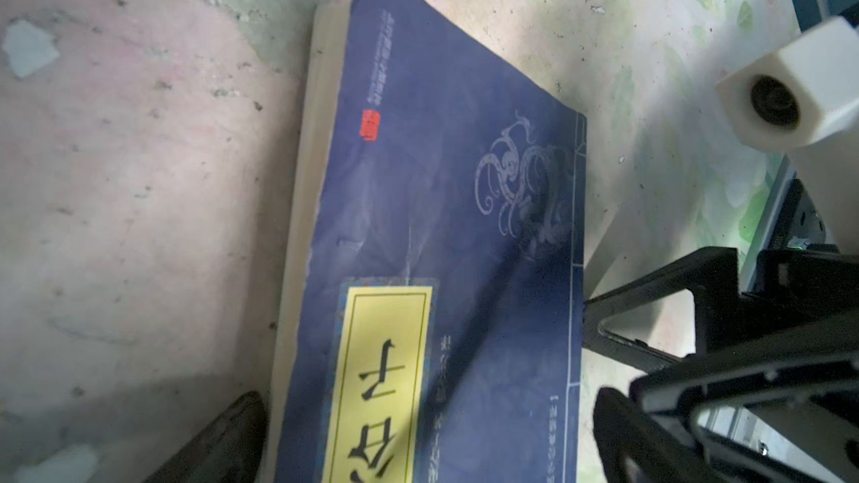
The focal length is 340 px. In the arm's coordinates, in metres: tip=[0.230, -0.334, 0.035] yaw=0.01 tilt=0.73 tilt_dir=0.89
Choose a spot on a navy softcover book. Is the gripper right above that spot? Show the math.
Navy softcover book: at (438, 366)
Going straight down, the gripper lands at: (407, 392)
Offset right in the picture ≈ 0.013 m
Offset up in the picture ≈ 0.004 m
Picture right, in the arm's axes = (cos(yaw), sin(yaw)) = (cos(0.01), sin(0.01)) = (1.000, 0.010)
Picture up, in the arm's axes = (-sin(yaw), cos(yaw)) = (-0.010, 1.000)
Move = offset right × picture right + offset up × picture up = 0.013 × (1.000, 0.010) + 0.004 × (-0.010, 1.000) = (0.013, 0.004) m
New position = tip + move = (0.230, -0.334) + (0.013, 0.004) = (0.243, -0.330) m
Length of the move = √(0.013² + 0.004²) = 0.014 m
Lined up (within 0.02 m)? 0.014 < 0.02, so yes
